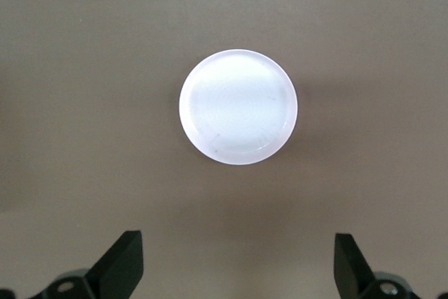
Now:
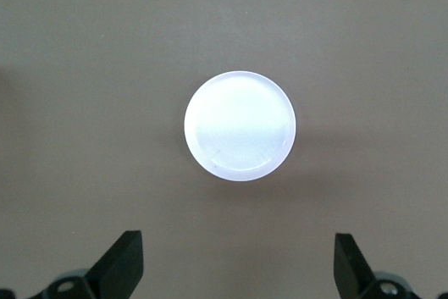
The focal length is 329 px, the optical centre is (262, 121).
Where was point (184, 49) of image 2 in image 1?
[171, 29]
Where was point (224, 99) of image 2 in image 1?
[219, 80]
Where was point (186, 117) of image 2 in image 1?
[181, 101]
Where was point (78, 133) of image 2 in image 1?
[68, 126]
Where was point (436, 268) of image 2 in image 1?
[445, 236]
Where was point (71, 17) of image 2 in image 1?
[43, 0]
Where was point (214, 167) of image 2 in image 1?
[214, 152]
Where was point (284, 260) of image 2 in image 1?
[292, 238]
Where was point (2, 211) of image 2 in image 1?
[0, 210]
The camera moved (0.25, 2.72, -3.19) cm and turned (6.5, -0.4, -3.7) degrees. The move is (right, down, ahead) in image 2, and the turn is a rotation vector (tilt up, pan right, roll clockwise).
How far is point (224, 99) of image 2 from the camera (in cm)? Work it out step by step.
Match in image 1: (219, 80)
Lens distortion: small
Corrected for the turn = (219, 80) rotated by (-6.5, 0.4, 3.7) degrees = (223, 115)
Parallax in y = 115 − 99 = 16 px
Pixels from centre = 115 − 121 = -6 px
Depth = (focal length × move down − pixels from centre × move ahead) ÷ parallax = (329 × 2.72 − (-6) × (-3.19)) ÷ 16 = (894.88 − 19.14) ÷ 16 = 875.74 ÷ 16 = 54.7 cm
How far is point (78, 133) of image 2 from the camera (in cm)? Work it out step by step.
Match in image 1: (68, 126)
Lens distortion: small
Corrected for the turn = (68, 126) rotated by (-6.5, 0.4, 3.7) degrees = (69, 151)
Parallax in y = 151 − 133 = 18 px
Pixels from centre = 151 − 121 = 30 px
Depth = (focal length × move down − pixels from centre × move ahead) ÷ parallax = (329 × 2.72 − 30 × (-3.19)) ÷ 18 = (894.88 − (-95.7)) ÷ 18 = 990.58 ÷ 18 = 55.0 cm
